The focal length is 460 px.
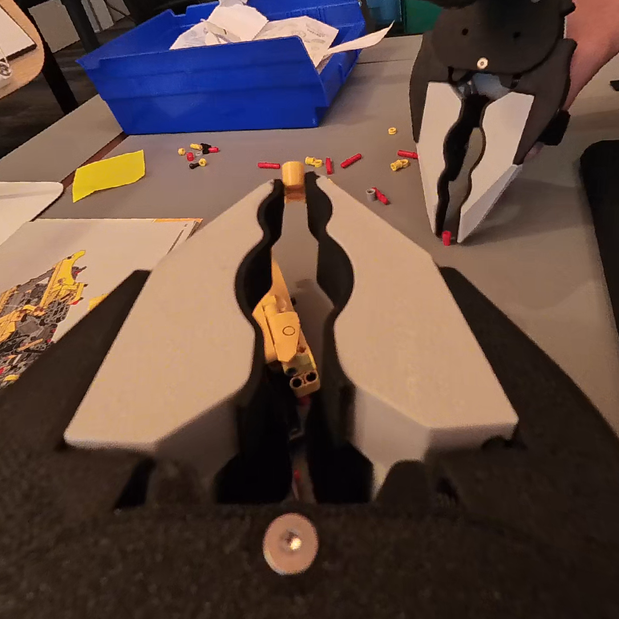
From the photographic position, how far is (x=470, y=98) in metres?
0.285

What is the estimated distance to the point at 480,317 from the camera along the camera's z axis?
0.086 meters

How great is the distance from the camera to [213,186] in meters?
0.428

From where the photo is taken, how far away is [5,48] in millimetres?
379

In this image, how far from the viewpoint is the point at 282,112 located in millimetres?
463

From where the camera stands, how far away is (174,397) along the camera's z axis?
0.239ft

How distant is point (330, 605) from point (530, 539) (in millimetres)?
23

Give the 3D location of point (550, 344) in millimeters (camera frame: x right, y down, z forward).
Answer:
(126, 15, 251)

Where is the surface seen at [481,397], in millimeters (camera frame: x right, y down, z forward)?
(26, 12, 74)

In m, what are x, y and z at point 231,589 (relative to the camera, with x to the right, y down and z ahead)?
(-0.008, 0.027, 0.052)

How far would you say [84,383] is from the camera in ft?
0.243

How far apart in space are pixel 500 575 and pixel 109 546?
0.135ft

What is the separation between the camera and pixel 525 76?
245 millimetres

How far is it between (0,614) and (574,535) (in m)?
0.062

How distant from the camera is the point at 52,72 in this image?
205.6cm
